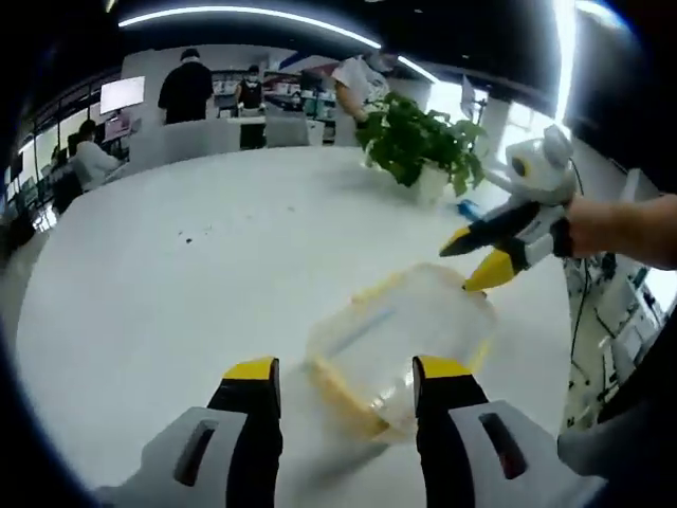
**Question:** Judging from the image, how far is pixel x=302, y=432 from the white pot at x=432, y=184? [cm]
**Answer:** 56.8 centimetres.

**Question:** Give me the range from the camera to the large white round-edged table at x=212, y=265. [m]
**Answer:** 0.268 metres.

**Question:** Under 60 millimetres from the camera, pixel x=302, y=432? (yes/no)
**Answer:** No.

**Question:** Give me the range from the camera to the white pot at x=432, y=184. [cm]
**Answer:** 52.7 centimetres.

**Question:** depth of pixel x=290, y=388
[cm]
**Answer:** 16.9 centimetres.

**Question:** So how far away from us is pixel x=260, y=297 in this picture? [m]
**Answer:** 0.245 metres.

